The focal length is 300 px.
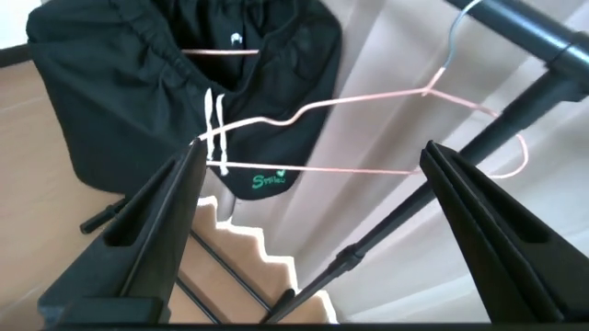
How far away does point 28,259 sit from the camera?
1111 mm

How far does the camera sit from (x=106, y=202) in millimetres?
1354

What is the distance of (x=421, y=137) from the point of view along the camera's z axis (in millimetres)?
544

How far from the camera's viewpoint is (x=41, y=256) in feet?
3.733

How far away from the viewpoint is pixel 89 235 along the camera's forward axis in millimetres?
1247

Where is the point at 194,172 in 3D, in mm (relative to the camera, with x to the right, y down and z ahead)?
(-49, 3, 148)

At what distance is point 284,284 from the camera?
1.275 metres

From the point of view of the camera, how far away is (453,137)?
1.644 feet

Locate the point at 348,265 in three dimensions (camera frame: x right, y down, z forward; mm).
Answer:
(87, 155, 463)

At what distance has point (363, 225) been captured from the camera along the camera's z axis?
30.63 inches

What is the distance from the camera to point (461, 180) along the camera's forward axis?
0.435ft
